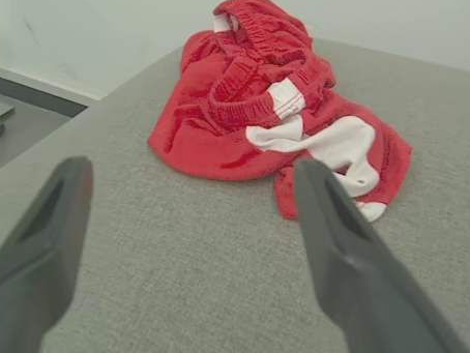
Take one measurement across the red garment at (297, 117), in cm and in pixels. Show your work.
True size ≈ 17.9 cm
Endpoints: (180, 66), (407, 165)
Size in the image = √((407 - 180)² + (165 - 66)²) = 248 px
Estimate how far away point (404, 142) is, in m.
0.324
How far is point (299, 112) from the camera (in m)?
0.317
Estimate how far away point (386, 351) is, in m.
0.068
